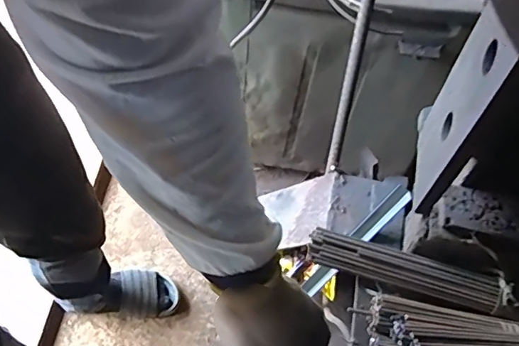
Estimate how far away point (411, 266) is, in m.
0.658
